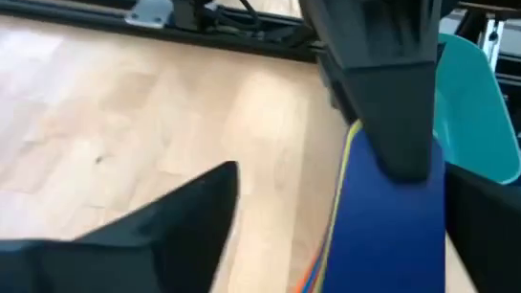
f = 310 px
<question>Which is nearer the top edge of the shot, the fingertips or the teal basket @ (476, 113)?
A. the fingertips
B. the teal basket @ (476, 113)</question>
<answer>B</answer>
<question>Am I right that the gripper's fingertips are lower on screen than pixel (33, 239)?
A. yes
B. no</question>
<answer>B</answer>
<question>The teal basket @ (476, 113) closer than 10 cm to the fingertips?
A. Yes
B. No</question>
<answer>B</answer>
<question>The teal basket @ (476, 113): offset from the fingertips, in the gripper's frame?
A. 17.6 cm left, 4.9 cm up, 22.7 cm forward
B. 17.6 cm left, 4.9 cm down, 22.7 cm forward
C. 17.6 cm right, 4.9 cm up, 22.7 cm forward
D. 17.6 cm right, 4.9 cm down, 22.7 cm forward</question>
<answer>D</answer>
